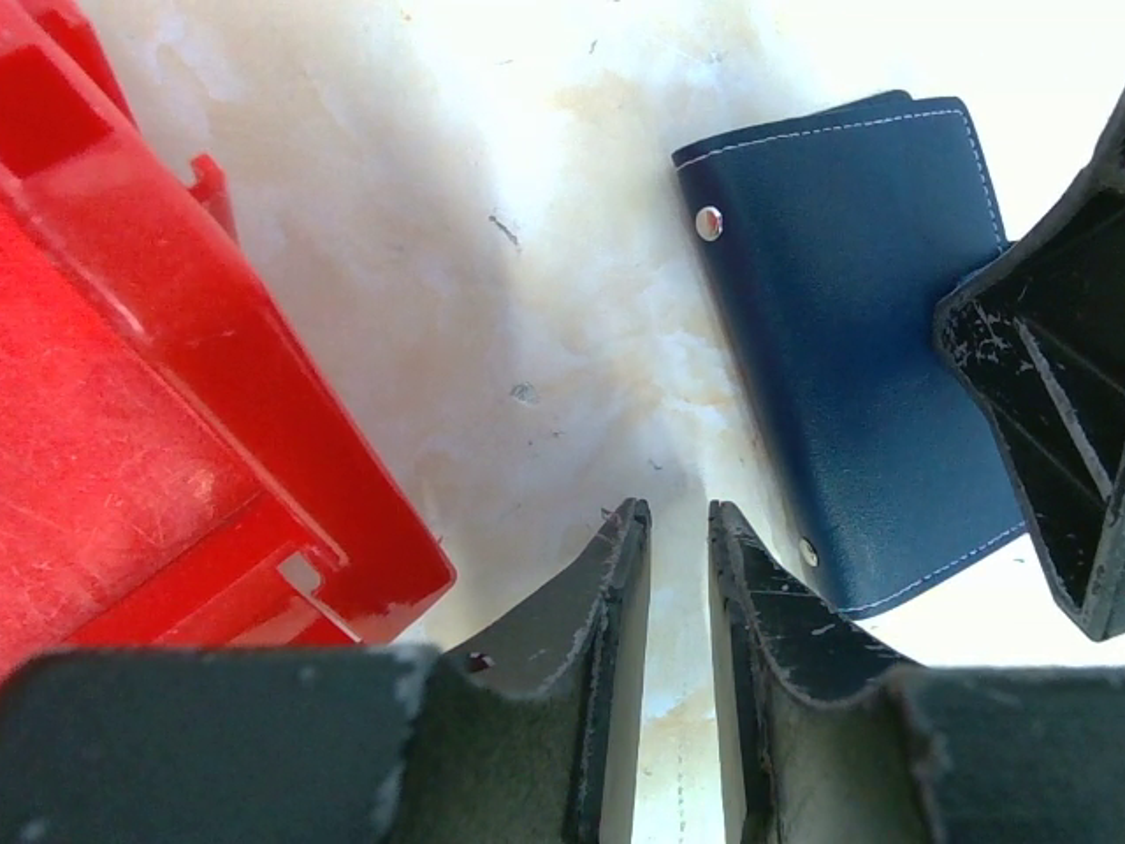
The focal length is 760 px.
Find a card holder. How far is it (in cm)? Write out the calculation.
Location: (841, 197)
Opposite edges: (813, 114), (957, 570)
Span in the image = sqrt((957 - 813)^2 + (570 - 114)^2) = 478 px
Actual span: about 10.5 cm
Distance = focal length * actual span / span in the image = 760 * 10.5 / 478 = 16.7 cm
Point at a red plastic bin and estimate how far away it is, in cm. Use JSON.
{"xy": [162, 505], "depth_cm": 11.8}
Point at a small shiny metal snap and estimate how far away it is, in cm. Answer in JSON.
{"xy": [707, 220], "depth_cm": 15.5}
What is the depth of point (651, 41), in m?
0.16
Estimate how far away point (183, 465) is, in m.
0.12
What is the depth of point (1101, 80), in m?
0.23
